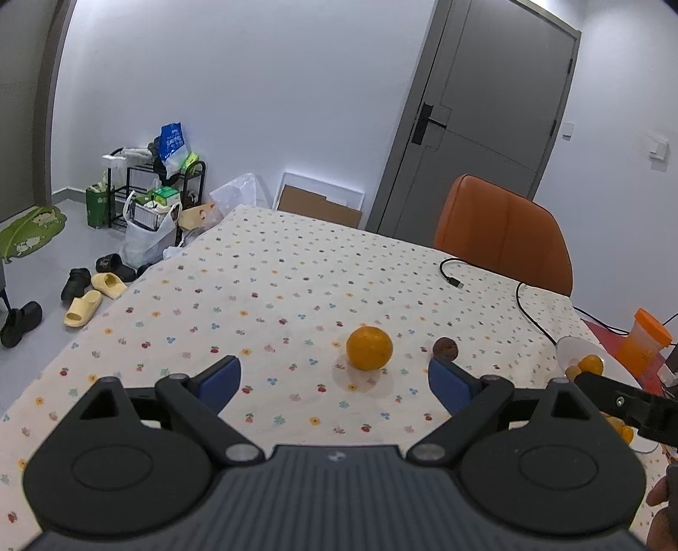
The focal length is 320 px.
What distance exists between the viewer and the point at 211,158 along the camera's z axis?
65.42 inches

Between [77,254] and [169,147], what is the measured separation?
2.669 feet

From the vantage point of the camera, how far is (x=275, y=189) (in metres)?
1.729

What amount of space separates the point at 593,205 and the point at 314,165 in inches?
56.49

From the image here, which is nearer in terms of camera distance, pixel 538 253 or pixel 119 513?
pixel 119 513

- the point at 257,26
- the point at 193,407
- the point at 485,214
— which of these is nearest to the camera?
the point at 193,407

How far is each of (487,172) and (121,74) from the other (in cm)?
236.6

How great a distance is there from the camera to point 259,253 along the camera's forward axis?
391mm

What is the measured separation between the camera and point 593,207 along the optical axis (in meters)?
1.069

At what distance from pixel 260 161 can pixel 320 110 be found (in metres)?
0.432

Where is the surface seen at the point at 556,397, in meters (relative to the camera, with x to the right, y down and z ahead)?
(0.065, 0.036, 0.074)

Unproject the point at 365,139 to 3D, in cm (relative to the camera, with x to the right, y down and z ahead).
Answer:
(13.8, -71.9, 157.7)

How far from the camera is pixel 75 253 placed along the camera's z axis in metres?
1.364

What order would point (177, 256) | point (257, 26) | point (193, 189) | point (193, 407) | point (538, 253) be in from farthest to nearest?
1. point (193, 189)
2. point (257, 26)
3. point (538, 253)
4. point (177, 256)
5. point (193, 407)

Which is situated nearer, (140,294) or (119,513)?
(119,513)

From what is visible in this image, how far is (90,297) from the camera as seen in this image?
1095mm

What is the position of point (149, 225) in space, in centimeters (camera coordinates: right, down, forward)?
(-96.2, -26.0, 140.2)

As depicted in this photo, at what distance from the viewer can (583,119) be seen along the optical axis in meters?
1.152

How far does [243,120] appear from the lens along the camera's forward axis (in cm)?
155.6

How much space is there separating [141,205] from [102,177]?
0.822 metres

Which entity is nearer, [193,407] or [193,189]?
[193,407]

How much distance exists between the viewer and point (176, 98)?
1491 millimetres

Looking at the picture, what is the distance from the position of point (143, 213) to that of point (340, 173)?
1069 millimetres
